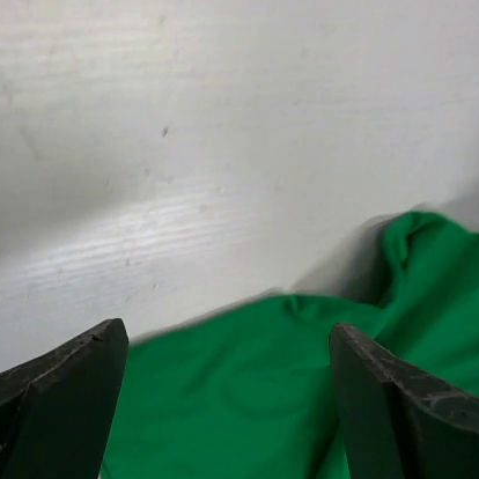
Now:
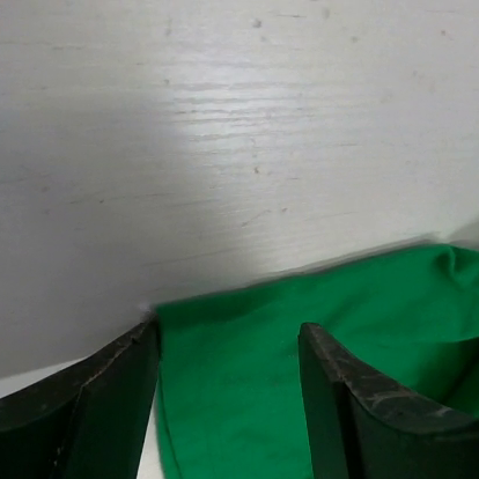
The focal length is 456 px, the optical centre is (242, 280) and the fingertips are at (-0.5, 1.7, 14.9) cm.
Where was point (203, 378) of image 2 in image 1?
[123, 417]
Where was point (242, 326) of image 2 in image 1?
[142, 372]
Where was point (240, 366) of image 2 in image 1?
[150, 405]
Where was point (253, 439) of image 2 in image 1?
[182, 471]
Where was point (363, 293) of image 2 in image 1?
[234, 337]
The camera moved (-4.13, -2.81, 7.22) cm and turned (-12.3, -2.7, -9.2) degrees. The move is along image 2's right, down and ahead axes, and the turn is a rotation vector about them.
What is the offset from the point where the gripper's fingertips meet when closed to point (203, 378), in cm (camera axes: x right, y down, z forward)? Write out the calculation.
In image 1: (123, 417)
Lens distortion: small
Without the rotation = (123, 417) rotated by (12.3, 2.7, 9.2) degrees = (138, 297)
Parallax in y = 297 − 378 = -81 px
Pixels from centre = 297 − 280 = 17 px
Depth = (focal length × move down − pixels from centre × move ahead) / parallax = (456 × (-2.81) − 17 × 7.22) / (-81) = (-1281.36 − 122.74) / (-81) = -1404.1 / (-81) = 17.3 cm
Right of the camera = (x − centre x) × depth / focal length = (203 − 242) × 17.3 / 456 = -1.5 cm
Down from the camera = (y − centre y) × depth / focal length = (378 − 280) × 17.3 / 456 = 3.7 cm
Offset = (right, down, depth) − fingertips = (-1.5, 3.7, 17.3) − (-0.5, 1.7, 14.9) = (-1.0, 2.0, 2.4) cm
Would closing now pinch that exact spot? no
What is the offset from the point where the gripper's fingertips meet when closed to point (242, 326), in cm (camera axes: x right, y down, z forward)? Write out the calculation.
In image 1: (142, 372)
Lens distortion: small
Without the rotation = (142, 372) rotated by (12.3, 2.7, 9.2) degrees = (160, 258)
Parallax in x = 160 − 242 = -82 px
Pixels from centre = 160 − 242 = -82 px
Depth = (focal length × move right − pixels from centre × move ahead) / parallax = (456 × (-4.13) − (-82) × 7.22) / (-82) = (-1883.28 − (-592.04)) / (-82) = -1291.24 / (-82) = 15.7 cm
Right of the camera = (x − centre x) × depth / focal length = (242 − 242) × 15.7 / 456 = 0.0 cm
Down from the camera = (y − centre y) × depth / focal length = (326 − 280) × 15.7 / 456 = 1.6 cm
Offset = (right, down, depth) − fingertips = (0.0, 1.6, 15.7) − (-0.5, 1.7, 14.9) = (0.5, -0.1, 0.8) cm
Would closing now pinch that exact spot? maybe
